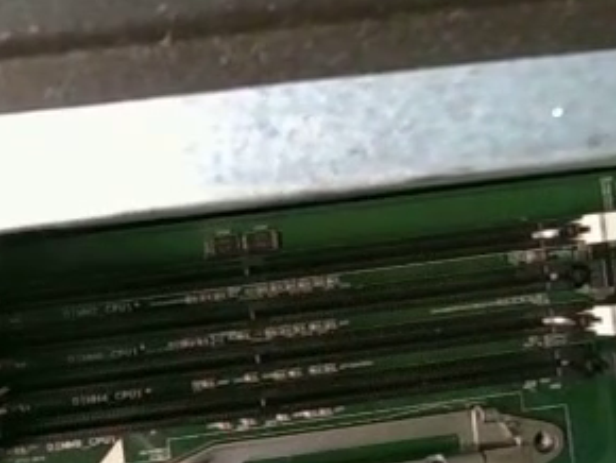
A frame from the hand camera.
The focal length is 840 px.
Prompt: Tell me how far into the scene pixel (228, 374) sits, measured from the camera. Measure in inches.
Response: 7.7 in.

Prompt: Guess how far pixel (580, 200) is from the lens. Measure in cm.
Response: 21.5 cm.

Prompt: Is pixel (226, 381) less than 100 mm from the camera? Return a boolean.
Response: False

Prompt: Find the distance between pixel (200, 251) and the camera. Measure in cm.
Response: 19.7 cm.

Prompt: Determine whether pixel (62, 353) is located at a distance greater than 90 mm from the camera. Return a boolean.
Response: True

